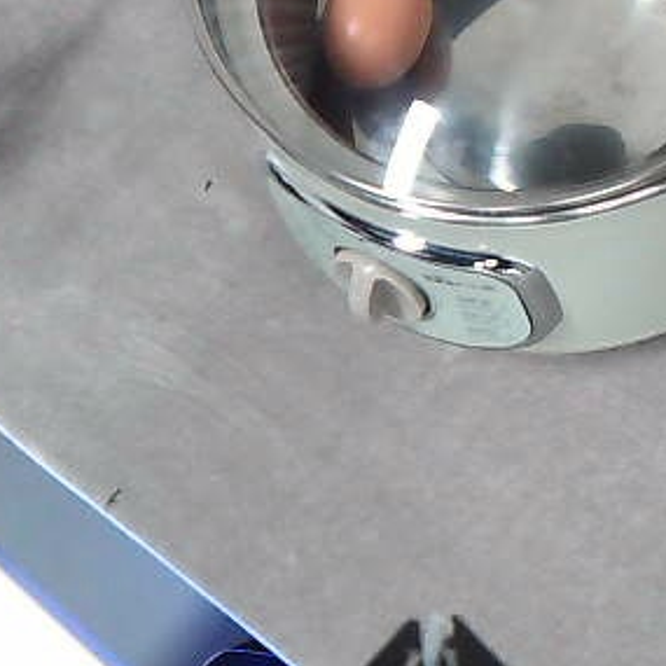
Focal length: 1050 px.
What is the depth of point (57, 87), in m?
0.554
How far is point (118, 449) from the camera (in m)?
0.490
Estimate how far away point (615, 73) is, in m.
0.443
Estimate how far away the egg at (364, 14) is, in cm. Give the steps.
Physical size ≈ 4.2 cm
Opposite edges: (331, 1), (426, 39)
Apparent size = √((426 − 331)² + (39 − 1)²) = 102 px
Depth = focal length × physical size / apparent size = 1050 × 4.2 / 102 = 43.2 cm
